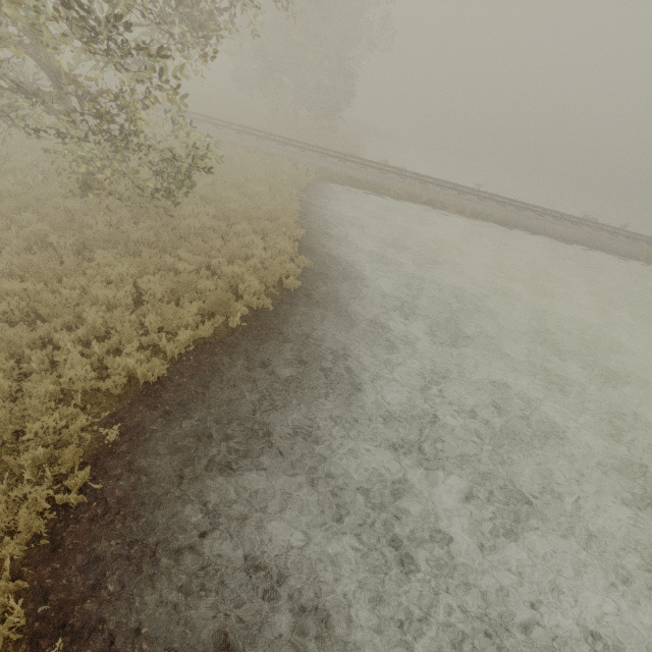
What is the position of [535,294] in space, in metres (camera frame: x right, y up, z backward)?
(9.48, 1.41, -14.76)

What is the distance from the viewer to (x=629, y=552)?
6184 mm

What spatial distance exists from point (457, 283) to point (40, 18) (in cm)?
1329

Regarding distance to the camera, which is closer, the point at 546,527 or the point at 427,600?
the point at 427,600

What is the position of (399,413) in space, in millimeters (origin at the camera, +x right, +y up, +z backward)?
(1669, -1968, -7367)

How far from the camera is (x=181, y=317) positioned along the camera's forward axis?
745cm

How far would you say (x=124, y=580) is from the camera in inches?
163

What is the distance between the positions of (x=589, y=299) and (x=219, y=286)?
17524mm

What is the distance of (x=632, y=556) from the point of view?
242 inches

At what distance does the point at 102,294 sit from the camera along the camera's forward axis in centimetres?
750

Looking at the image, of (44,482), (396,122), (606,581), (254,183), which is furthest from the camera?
(396,122)

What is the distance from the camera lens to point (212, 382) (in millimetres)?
6746

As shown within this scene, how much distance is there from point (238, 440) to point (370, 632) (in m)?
3.36

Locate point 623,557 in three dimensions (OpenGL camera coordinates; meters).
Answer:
(5.56, -4.32, -6.08)

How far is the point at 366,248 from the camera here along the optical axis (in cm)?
1387

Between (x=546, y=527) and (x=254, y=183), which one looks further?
(x=254, y=183)

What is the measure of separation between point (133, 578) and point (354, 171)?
22.0 metres

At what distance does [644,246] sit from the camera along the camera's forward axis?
22.7 meters

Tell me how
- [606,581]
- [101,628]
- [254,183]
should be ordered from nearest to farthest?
[101,628] < [606,581] < [254,183]

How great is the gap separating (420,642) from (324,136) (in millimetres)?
32199

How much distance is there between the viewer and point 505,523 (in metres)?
6.02
